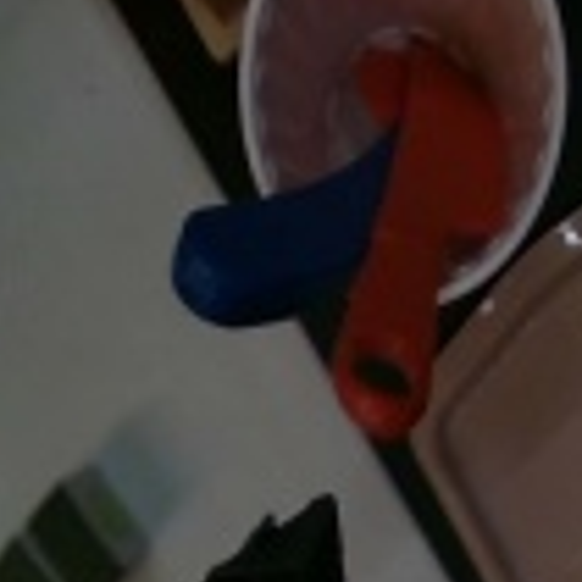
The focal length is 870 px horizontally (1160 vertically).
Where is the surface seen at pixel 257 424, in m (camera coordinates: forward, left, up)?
(0.370, 0.013, -0.042)

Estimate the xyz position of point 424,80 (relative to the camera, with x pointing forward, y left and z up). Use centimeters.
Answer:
(30.8, -4.7, 5.5)

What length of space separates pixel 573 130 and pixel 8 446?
10.07 inches

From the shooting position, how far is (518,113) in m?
0.289

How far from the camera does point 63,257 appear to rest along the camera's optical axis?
1.260 ft

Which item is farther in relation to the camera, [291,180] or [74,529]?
[74,529]

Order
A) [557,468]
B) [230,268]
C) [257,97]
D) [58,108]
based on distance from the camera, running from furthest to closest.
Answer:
[58,108] > [557,468] > [257,97] > [230,268]

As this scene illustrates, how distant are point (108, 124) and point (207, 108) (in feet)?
0.136

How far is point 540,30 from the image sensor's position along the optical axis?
0.861 ft

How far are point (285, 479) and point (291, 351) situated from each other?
0.132 ft

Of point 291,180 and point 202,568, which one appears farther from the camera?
point 202,568

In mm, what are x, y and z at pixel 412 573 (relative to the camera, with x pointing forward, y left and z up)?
(358, -51, -89)

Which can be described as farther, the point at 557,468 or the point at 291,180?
the point at 557,468

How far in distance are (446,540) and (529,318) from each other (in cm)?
7.8

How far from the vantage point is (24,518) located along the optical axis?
0.383 meters

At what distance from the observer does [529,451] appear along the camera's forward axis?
350mm

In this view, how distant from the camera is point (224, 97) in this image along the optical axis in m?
0.375

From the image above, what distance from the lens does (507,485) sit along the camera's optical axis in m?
0.351

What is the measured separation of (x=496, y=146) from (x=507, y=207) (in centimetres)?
2.8

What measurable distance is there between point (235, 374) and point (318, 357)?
0.035 metres

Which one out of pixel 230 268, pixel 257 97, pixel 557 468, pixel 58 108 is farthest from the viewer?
pixel 58 108

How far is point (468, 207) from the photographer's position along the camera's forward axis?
272 millimetres

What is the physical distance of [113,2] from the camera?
1.258 feet
